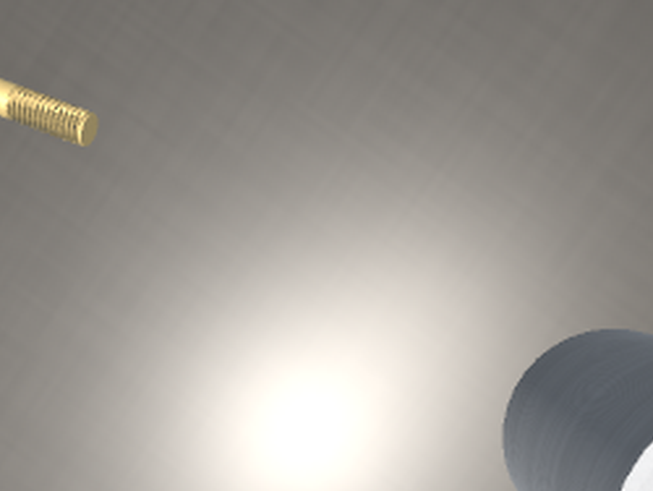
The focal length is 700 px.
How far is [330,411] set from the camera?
24.3 centimetres

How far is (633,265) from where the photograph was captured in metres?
0.238

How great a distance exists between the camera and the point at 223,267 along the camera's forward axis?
0.816ft

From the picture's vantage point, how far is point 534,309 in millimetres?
240

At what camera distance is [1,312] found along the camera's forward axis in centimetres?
25.4

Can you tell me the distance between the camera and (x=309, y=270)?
0.808 feet

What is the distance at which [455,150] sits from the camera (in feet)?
0.802

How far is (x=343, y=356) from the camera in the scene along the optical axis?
244 mm
